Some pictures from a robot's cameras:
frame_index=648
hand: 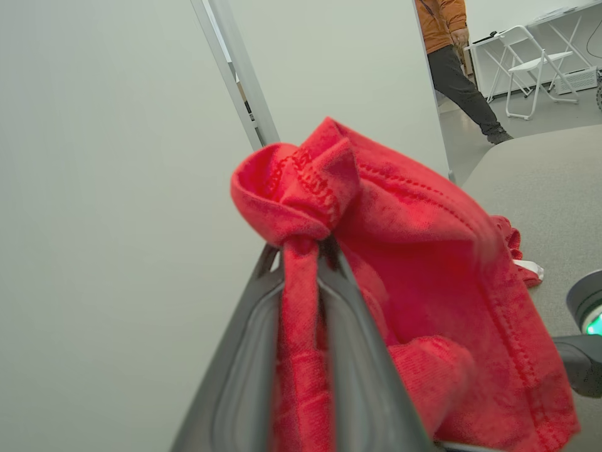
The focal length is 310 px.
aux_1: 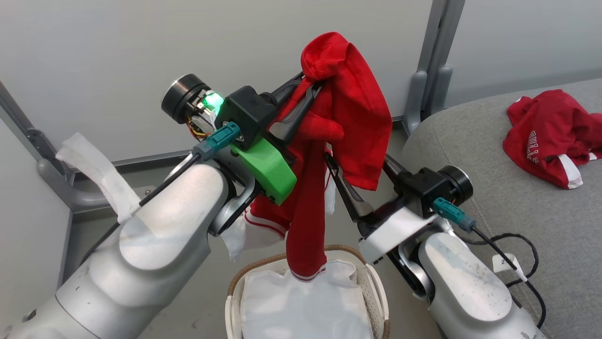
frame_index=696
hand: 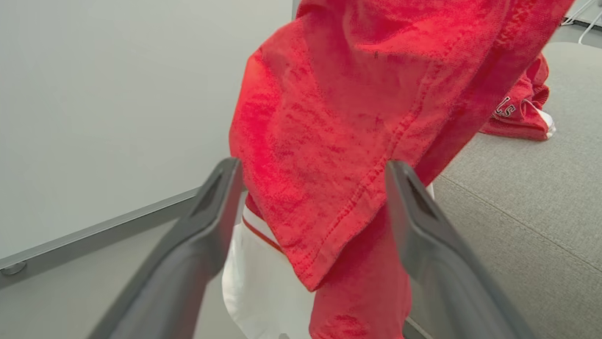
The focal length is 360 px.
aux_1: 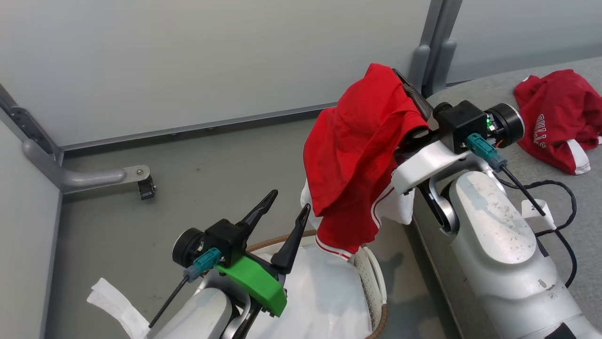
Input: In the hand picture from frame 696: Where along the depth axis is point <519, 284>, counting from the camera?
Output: About 0.374 meters.
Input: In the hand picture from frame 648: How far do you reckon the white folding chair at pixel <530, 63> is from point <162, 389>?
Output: About 2.987 meters.
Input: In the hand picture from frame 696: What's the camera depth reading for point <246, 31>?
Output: About 0.673 meters.
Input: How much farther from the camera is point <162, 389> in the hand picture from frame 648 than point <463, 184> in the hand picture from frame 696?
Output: 0.121 meters.
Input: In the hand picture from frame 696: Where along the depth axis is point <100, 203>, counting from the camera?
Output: About 0.658 meters.
